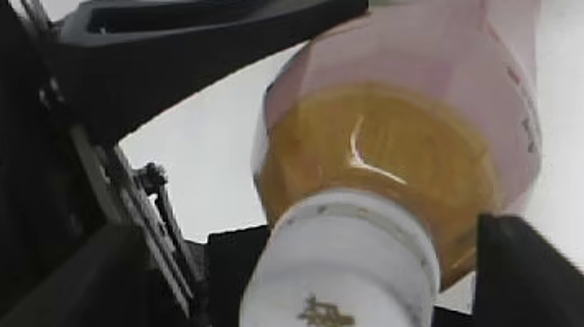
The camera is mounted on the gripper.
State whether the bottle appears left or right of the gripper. Right
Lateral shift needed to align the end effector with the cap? Right by 0.004 m
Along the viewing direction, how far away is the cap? 0.129 m
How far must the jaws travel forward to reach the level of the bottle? 0.045 m
